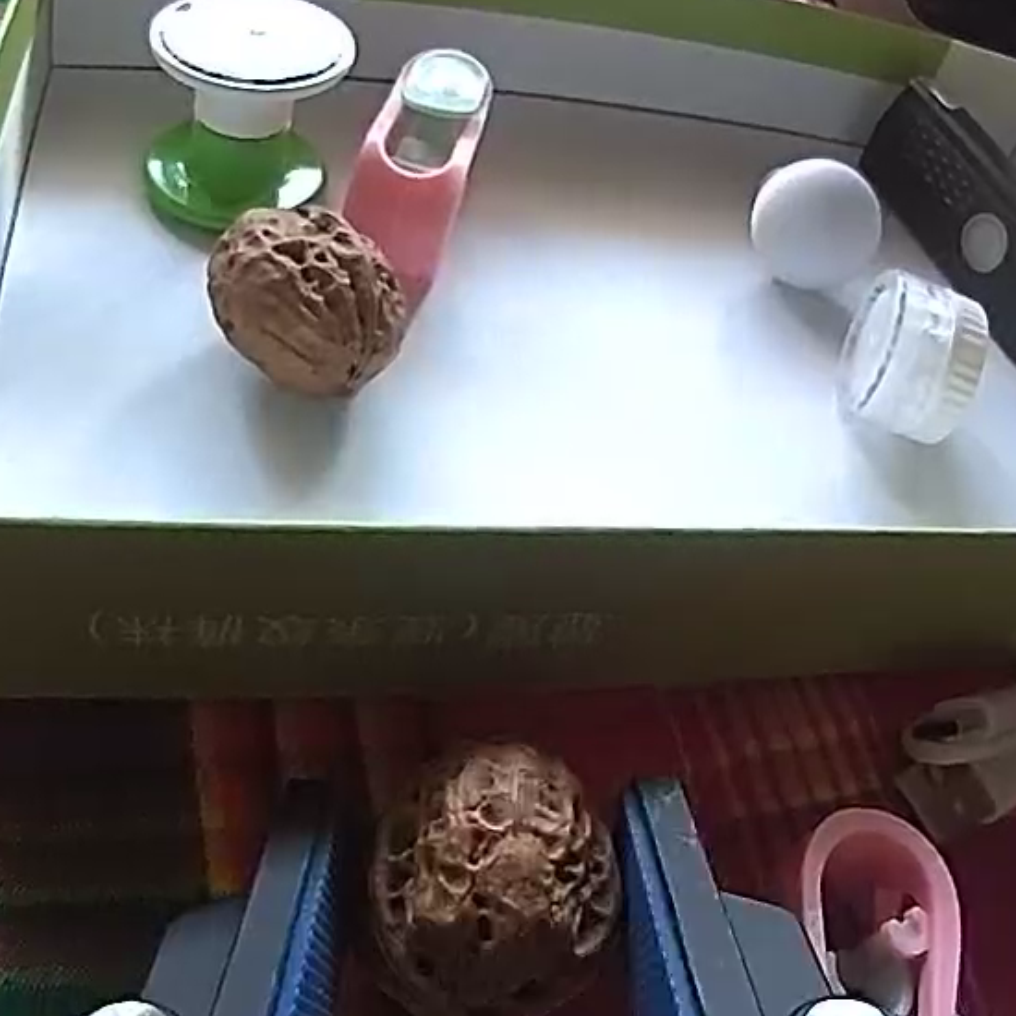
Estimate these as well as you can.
left or right: which way must the pink clip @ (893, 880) shift to be centred horizontally in the frame?
Left

The white ball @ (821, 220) doesn't move. Which direction in the frame, up or down, does the pink clip have to travel to reach it?
Up

Please say whether the walnut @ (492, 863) is too wide for gripper fingers that open to 6 cm.
No

Compared with the white ball, is the walnut on the right or the left in the picture?
Left

With the walnut as the fixed target, is the white ball moved down or up in the image?
Down

camera-relative depth of the white ball versus the walnut: farther or closer?
Farther

The white ball doesn't move, so does the pink clip have to travel farther from the camera or closer to the camera to get to it?
Farther

